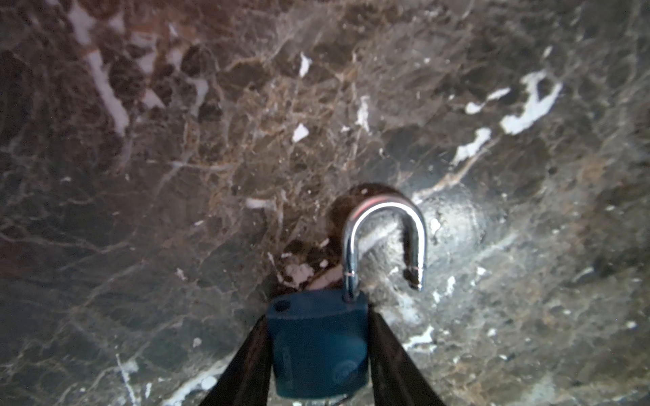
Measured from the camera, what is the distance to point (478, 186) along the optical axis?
0.274 feet

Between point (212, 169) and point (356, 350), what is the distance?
3.19 inches

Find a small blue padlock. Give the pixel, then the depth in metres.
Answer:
[318, 344], 0.081 metres

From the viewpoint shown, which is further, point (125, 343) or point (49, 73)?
point (125, 343)

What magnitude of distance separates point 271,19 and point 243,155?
42mm

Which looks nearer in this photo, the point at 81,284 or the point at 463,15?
the point at 463,15

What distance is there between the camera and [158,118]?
80 mm

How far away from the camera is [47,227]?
0.089 meters

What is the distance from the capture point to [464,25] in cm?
7.3

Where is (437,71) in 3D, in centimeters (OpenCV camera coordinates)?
(4.0, -3.9, 7.6)

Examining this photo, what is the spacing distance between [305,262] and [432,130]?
65 millimetres

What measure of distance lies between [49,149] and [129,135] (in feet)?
0.101

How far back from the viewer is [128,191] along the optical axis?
0.086 meters

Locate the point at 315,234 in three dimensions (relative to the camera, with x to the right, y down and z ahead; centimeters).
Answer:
(-0.1, 1.4, 8.8)

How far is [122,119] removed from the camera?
0.080 meters

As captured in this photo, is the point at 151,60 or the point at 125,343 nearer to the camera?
the point at 151,60

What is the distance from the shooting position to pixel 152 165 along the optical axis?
84 mm

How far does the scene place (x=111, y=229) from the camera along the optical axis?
0.292 ft
